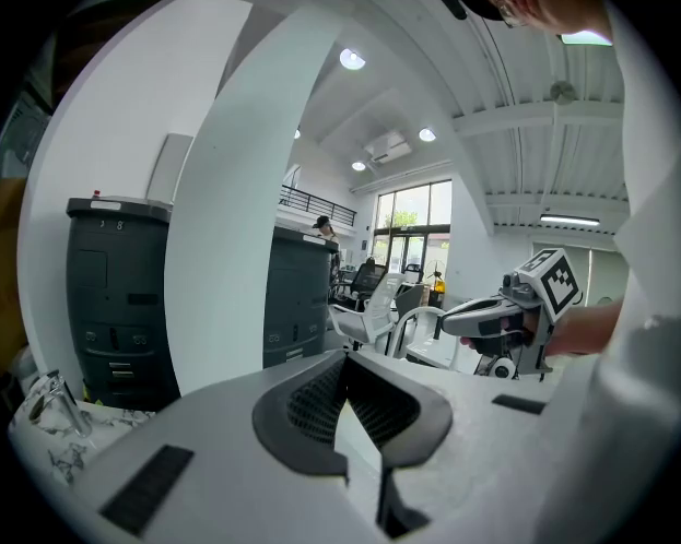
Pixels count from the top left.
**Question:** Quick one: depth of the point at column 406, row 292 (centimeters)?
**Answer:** 147.0 centimeters.

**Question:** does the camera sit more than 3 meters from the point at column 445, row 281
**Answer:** Yes.

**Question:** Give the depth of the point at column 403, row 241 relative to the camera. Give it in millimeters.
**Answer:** Looks like 5883 millimeters.

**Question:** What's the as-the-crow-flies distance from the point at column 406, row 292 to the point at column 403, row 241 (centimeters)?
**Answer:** That's roughly 492.8 centimeters.

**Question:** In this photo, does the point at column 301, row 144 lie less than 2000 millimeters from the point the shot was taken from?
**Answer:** No.

